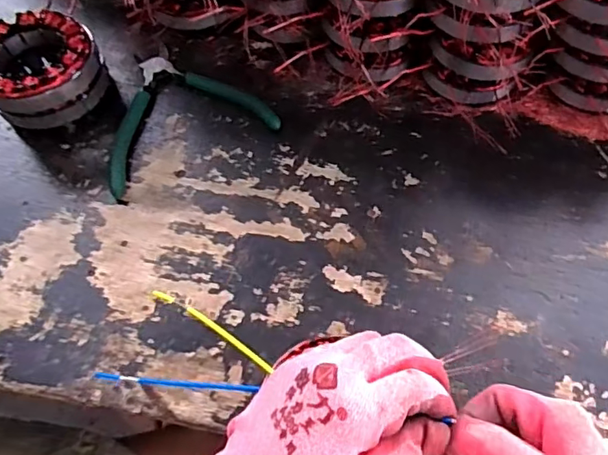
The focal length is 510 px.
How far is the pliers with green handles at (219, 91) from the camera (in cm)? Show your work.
Endpoints: (110, 193), (277, 115)
True size ≈ 15.7 cm
Apparent size = sqrt((277 - 110)^2 + (193 - 115)^2) = 184 px
Depth = focal length * true size / apparent size = 510 * 15.7 / 184 = 43.5 cm
